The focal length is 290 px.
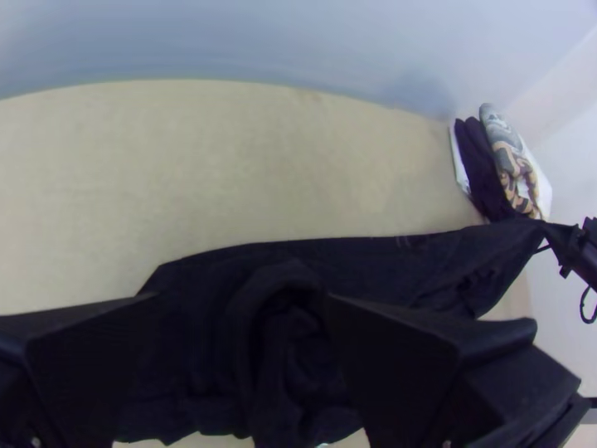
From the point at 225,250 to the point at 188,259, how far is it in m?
0.032

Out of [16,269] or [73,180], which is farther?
[73,180]

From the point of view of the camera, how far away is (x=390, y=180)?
0.385 metres

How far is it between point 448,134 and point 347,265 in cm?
48.1

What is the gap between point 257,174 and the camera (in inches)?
11.19

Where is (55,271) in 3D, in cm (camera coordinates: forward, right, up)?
(16.2, -18.8, -3.8)

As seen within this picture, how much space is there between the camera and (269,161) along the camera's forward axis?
29.7 cm

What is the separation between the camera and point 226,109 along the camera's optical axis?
29.9cm

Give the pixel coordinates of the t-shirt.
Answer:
(361, 265)

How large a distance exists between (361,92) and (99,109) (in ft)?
1.783

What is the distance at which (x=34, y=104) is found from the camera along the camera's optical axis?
0.620 feet

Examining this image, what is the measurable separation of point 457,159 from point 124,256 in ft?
1.923

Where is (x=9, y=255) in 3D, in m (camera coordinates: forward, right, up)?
(0.142, -0.232, -0.026)

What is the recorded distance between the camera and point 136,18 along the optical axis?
27.3 centimetres

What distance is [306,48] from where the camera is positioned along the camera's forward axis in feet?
1.451

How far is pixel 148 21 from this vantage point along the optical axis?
0.941 feet

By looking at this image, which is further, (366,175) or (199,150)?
(366,175)

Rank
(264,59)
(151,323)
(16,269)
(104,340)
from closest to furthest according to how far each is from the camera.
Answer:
(104,340)
(151,323)
(16,269)
(264,59)
